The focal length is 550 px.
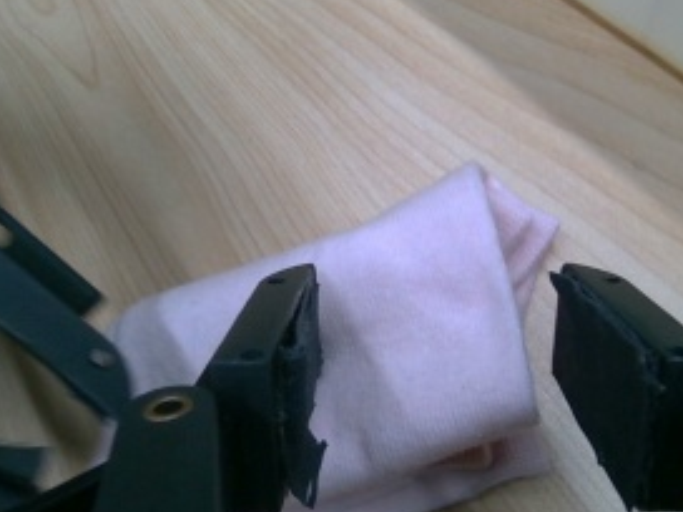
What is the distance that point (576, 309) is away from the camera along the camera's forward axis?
3.34 inches

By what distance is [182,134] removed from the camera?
17.2 cm

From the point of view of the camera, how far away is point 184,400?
6.7cm

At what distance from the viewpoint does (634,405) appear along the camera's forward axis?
0.068 meters

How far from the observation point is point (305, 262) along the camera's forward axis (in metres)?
0.101

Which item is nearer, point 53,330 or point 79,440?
point 53,330

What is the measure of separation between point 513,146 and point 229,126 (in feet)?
0.281

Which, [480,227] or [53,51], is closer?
[480,227]

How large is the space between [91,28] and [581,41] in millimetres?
172

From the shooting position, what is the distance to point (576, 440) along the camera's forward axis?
0.111 meters

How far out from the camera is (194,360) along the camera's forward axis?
99 millimetres

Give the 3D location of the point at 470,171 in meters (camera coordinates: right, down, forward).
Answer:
(0.027, -0.017, 0.112)

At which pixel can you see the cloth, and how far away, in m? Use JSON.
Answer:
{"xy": [413, 372], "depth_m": 0.104}

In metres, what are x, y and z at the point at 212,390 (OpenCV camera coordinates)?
(-0.016, 0.017, 0.069)

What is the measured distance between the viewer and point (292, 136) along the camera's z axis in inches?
6.55

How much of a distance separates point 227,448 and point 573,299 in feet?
0.189

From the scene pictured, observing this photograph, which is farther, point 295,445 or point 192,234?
point 192,234

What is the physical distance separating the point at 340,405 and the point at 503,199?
0.069 m
